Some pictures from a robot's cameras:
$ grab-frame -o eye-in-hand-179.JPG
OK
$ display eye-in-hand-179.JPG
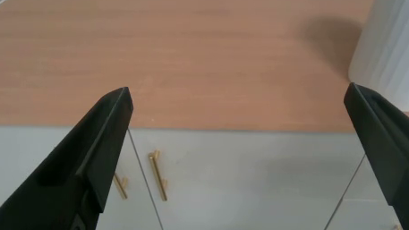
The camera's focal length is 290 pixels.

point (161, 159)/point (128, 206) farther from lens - point (128, 206)
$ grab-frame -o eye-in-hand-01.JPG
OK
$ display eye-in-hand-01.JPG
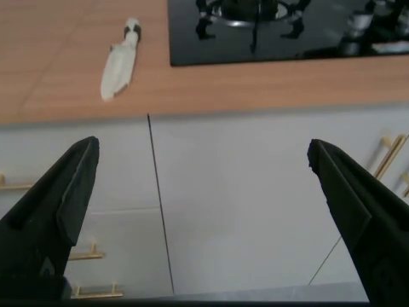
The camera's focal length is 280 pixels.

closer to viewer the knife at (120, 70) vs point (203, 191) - the knife at (120, 70)
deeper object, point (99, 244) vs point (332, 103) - point (99, 244)
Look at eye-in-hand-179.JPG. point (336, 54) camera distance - 53.8 cm
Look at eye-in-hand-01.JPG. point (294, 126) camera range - 40.4 cm
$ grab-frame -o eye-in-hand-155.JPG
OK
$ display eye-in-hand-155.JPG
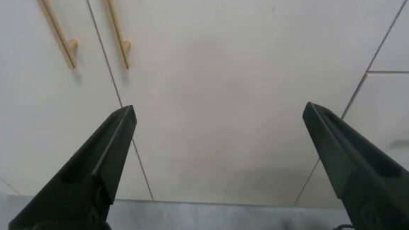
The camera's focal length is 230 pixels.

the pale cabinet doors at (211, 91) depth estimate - 36.3 cm
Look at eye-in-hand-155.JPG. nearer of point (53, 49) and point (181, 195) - point (53, 49)
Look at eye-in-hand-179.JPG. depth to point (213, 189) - 58.9 cm
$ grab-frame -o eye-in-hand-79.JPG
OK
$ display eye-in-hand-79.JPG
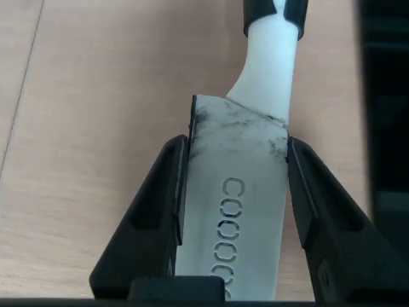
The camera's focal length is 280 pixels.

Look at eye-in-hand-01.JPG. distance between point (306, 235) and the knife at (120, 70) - 56.9 cm
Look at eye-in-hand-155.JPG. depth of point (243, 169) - 52.3 cm
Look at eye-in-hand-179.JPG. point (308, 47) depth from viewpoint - 55.8 cm
